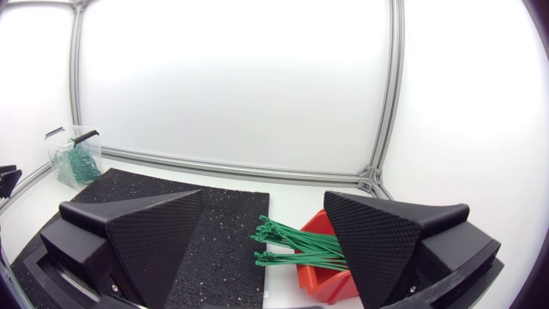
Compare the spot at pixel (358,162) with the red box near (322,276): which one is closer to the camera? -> Measured from the camera, the closer of the spot at pixel (358,162) and the red box near (322,276) is the red box near (322,276).
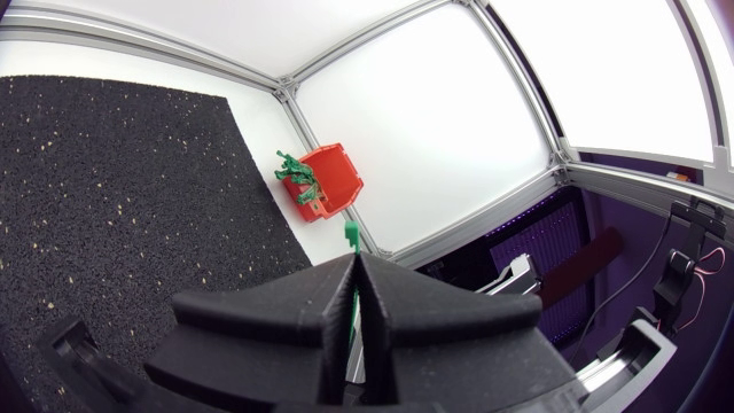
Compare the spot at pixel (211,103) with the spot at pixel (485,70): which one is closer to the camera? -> Measured from the camera, the closer of the spot at pixel (211,103) and the spot at pixel (485,70) is the spot at pixel (211,103).
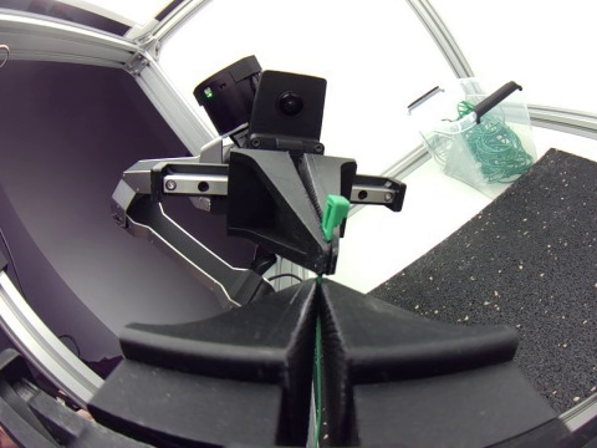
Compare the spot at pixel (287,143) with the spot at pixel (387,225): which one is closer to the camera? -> Measured from the camera, the closer of the spot at pixel (287,143) and the spot at pixel (387,225) is the spot at pixel (287,143).
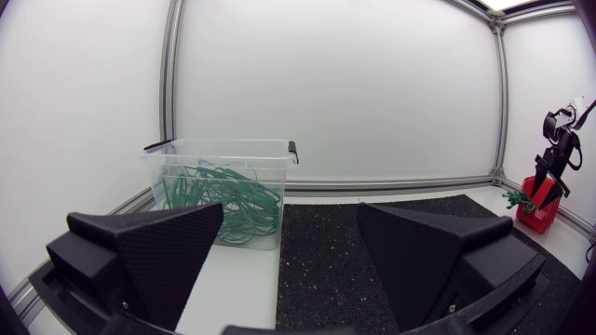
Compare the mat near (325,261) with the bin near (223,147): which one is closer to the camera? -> Measured from the camera, the closer of the mat near (325,261) and the bin near (223,147) is the mat.
